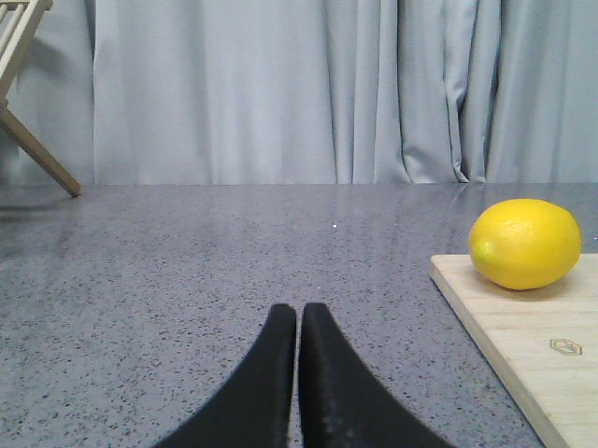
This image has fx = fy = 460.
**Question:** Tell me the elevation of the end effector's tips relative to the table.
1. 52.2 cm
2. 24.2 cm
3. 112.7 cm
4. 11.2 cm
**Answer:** 4.

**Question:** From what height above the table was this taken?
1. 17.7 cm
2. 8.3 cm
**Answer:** 1.

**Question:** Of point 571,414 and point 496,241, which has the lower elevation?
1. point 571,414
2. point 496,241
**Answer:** 1.

